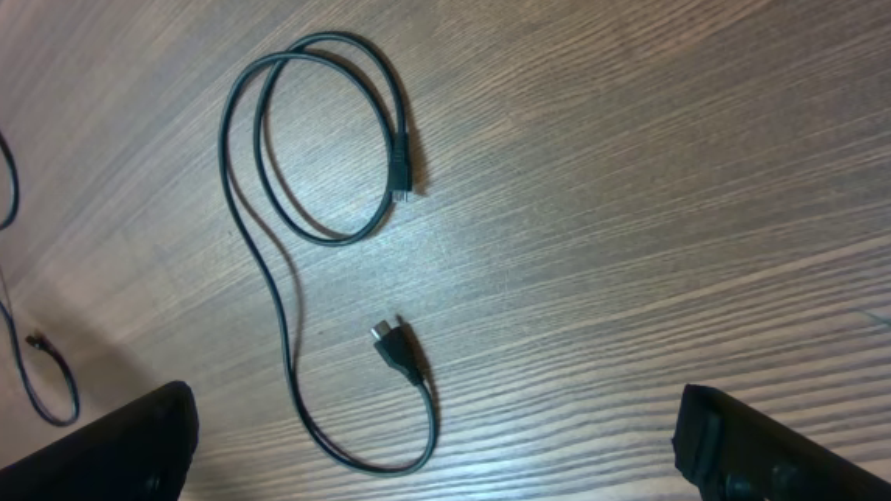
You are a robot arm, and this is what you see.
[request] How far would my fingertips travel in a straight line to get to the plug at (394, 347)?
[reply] around 27.1 cm
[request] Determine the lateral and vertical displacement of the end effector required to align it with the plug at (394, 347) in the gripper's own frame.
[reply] 3.8 cm left; 15.8 cm down
